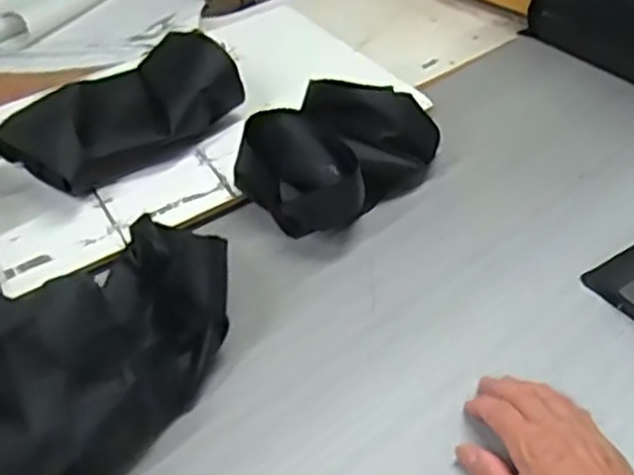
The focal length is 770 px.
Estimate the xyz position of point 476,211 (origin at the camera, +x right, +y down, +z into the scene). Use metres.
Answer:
(0.146, -0.024, 0.703)

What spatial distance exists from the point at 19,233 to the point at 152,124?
16.3cm

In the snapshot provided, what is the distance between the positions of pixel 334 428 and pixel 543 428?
0.517 ft

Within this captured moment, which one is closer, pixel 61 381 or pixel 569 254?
pixel 61 381

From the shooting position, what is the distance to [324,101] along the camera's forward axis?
0.753 m

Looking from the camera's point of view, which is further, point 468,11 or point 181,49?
point 468,11

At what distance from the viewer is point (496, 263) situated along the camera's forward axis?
66.1 cm

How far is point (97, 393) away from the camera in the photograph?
1.676ft

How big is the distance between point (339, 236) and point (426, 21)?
17.15 inches

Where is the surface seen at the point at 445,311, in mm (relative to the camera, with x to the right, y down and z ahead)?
(107, 62, 637)

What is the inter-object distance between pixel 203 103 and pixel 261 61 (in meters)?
0.149

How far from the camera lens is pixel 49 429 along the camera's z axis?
504mm

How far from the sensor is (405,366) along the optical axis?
60.3 centimetres

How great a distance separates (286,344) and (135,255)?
14.9cm

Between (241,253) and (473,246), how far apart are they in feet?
0.685

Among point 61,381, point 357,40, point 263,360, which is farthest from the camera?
point 357,40

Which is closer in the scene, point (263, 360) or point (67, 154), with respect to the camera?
point (263, 360)

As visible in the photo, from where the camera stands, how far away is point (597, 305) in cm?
60.7

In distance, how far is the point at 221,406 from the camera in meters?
0.584

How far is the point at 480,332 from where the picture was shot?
0.618 m

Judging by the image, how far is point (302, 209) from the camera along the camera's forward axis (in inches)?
26.59

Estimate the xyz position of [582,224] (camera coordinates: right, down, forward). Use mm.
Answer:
(230, -11, 663)

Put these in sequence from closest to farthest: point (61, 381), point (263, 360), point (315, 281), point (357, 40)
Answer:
point (61, 381) → point (263, 360) → point (315, 281) → point (357, 40)
